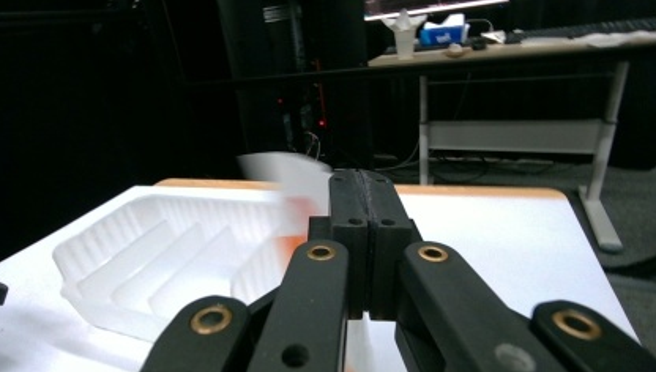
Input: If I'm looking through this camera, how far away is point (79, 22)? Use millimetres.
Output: 1182
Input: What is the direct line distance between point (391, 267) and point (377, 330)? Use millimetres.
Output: 264
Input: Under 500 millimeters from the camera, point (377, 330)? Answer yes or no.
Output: Yes.
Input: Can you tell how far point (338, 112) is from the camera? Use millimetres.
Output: 1992
